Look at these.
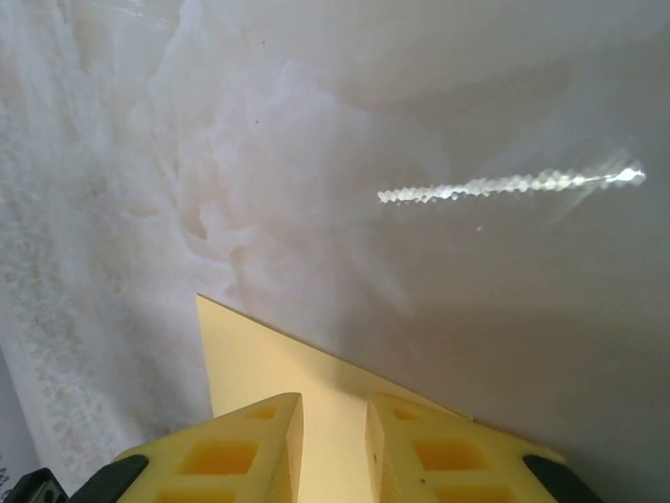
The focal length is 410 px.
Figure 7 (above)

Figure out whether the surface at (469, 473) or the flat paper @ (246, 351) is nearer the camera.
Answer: surface at (469, 473)
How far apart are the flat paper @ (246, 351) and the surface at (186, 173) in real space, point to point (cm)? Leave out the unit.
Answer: 5.4
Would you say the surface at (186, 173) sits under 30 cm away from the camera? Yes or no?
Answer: yes
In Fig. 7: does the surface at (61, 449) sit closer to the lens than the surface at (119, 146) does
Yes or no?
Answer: no
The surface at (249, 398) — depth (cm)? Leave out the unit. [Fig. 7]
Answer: 12.6
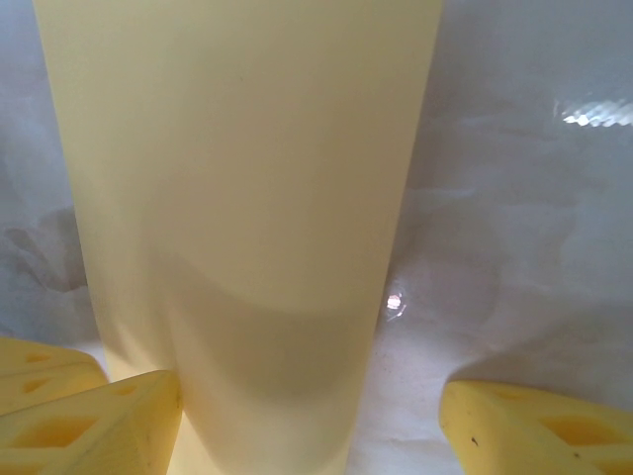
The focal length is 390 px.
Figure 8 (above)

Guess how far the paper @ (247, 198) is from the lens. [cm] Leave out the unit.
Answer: 7.9
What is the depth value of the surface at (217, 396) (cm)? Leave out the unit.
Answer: 10.3
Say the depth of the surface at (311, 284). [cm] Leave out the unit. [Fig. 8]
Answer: 8.3
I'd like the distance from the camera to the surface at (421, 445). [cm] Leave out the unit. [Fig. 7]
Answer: 7.0
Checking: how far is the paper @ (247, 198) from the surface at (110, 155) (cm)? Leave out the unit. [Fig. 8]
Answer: 3.4
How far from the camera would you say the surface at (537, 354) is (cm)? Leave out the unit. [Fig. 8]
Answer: 7.7
